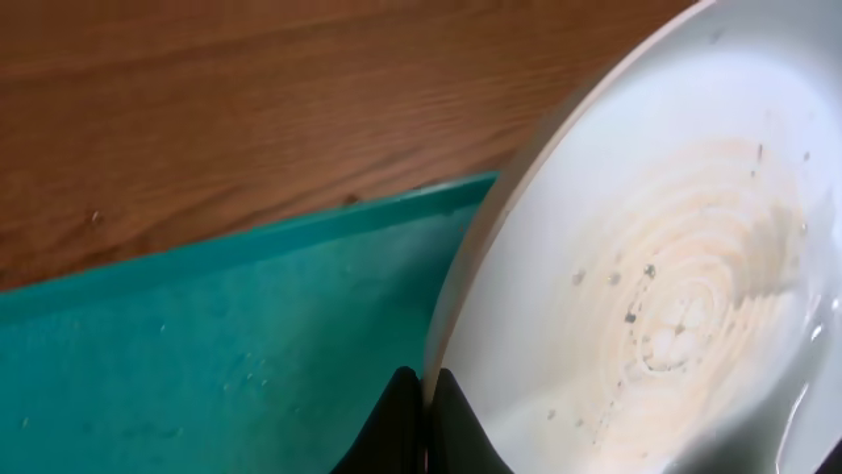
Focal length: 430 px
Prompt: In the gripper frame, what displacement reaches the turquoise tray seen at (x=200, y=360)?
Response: Left: 12.6 cm, then down: 9.5 cm, then forward: 11.4 cm

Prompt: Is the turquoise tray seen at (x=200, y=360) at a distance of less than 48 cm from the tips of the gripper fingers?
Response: Yep

